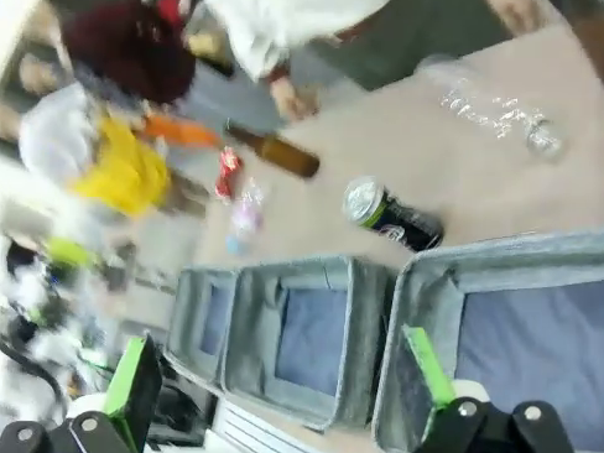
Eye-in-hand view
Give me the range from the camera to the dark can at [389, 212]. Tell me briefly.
Approximately 20.1 inches.

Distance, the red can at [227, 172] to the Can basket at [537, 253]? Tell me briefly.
Approximately 33.3 inches.

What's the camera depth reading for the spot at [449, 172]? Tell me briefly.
About 22.8 inches from the camera.

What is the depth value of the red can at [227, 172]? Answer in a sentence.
The red can at [227, 172] sits about 43.5 inches away.

